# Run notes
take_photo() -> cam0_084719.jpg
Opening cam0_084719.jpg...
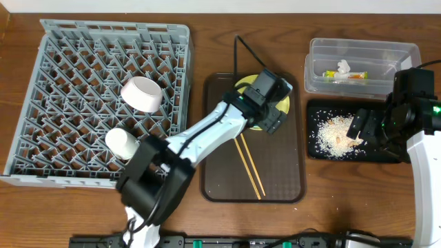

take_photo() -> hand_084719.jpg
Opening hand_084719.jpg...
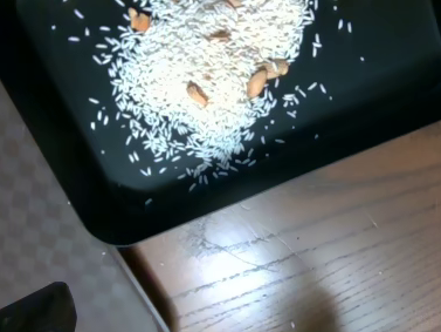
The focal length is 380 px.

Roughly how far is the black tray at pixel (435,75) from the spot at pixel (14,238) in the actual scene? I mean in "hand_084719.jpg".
330 millimeters
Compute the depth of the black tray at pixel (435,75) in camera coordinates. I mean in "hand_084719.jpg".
247 millimeters
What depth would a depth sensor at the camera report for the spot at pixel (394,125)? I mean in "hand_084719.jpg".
243 millimeters
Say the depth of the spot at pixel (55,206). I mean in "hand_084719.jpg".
295 millimeters
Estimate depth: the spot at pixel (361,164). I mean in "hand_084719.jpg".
268 millimeters
